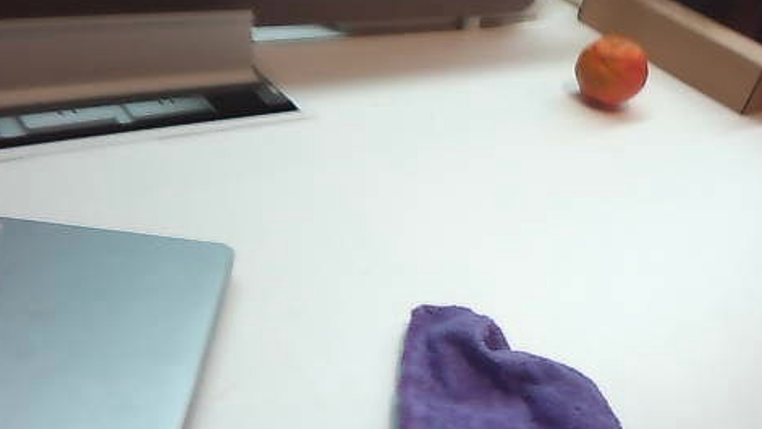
If the image were rotated 180 degrees in its own plane, which side of the laptop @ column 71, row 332 would the orange fruit @ column 613, row 63 be on, right or left? Return JSON.

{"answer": "left"}

If you scanned the image starting at its left edge, which would you reach last, the laptop or the orange fruit @ column 613, row 63? Return JSON.

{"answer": "the orange fruit"}

A laser rangefinder at the camera fires one pulse that strikes both the orange fruit @ column 613, row 63 and the laptop. Does the reflection off the orange fruit @ column 613, row 63 come back earlier? Return JSON.

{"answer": "no"}

If you scatter-plot the objects' pixel coordinates on matplotlib's default y-up axes without inverting them, which of the laptop or the orange fruit @ column 613, row 63 is plotted lower? Return JSON.

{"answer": "the orange fruit"}

Moving straight at a fixed speed, which of the laptop or the orange fruit @ column 613, row 63 would take the camera more seconds to touch? Return JSON.

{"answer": "the orange fruit"}

If the picture were flipped upside down, would the orange fruit @ column 613, row 63 be below the laptop? Return JSON.

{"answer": "yes"}

